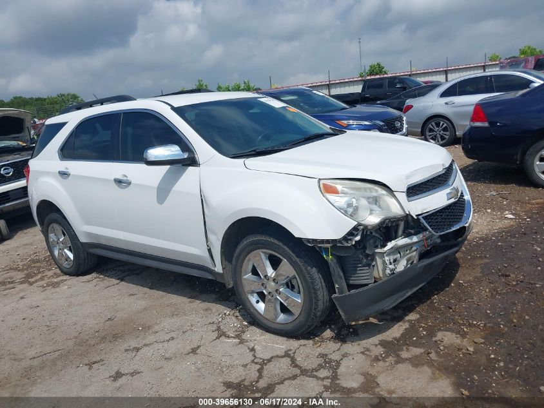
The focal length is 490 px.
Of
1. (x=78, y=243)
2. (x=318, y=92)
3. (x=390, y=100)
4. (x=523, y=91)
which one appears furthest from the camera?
(x=390, y=100)

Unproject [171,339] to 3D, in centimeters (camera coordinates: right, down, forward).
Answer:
(-81, 109, 398)

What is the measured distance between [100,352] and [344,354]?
1.97 meters

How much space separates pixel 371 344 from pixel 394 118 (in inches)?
237

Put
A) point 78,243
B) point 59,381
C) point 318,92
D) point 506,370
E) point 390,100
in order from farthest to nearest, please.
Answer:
point 390,100, point 318,92, point 78,243, point 59,381, point 506,370

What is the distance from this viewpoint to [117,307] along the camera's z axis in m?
4.79

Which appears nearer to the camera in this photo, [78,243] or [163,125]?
[163,125]

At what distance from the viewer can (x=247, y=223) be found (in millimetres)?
3744

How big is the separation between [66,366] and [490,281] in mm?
3471

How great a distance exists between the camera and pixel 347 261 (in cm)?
330

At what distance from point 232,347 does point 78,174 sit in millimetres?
2558

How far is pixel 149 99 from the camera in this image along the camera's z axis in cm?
463

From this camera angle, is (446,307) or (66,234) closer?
(446,307)

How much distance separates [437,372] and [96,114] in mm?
3997

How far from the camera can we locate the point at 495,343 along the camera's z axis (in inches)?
128

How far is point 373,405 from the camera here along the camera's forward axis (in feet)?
9.31

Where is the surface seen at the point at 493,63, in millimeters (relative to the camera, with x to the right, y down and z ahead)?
(16068, -10198, 35708)

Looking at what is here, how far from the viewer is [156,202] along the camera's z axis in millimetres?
4247

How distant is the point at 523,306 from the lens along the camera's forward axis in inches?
142

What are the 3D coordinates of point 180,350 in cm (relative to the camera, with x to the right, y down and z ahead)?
(-70, 113, 379)

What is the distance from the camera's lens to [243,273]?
3.76 meters

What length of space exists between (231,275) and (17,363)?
1.90 meters

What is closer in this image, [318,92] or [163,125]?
[163,125]
